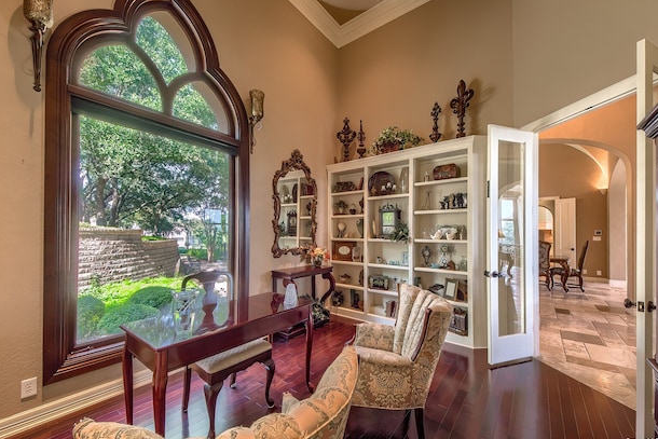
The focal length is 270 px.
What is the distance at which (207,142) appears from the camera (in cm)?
300

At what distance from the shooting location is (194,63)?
9.46 ft

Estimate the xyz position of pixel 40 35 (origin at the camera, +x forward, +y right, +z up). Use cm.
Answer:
(183, -196, 125)

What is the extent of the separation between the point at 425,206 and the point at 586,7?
7.80 feet

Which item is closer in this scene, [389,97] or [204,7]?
[204,7]

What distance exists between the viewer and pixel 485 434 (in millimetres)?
1871

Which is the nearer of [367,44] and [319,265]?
[319,265]

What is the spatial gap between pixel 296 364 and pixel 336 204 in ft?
8.30

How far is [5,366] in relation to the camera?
1757 millimetres

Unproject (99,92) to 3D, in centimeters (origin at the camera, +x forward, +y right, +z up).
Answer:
(216, -183, 102)

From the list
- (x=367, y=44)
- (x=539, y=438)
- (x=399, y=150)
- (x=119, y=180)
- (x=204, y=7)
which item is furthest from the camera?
(x=367, y=44)

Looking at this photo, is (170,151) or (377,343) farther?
(170,151)

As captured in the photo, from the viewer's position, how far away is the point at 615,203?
277 inches

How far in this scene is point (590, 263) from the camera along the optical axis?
753 centimetres

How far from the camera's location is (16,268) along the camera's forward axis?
1800 mm

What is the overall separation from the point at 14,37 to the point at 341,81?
4.05 meters

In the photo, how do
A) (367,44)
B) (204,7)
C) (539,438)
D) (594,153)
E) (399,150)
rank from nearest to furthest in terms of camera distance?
(539,438)
(204,7)
(399,150)
(367,44)
(594,153)

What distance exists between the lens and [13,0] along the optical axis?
1.81 meters

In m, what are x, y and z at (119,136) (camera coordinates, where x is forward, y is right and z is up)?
(2.38, -1.84, 0.73)

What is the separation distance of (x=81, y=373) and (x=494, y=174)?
4.12 m

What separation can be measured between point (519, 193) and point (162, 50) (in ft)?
13.4

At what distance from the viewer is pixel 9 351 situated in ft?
5.80

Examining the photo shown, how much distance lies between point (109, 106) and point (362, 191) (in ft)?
10.2
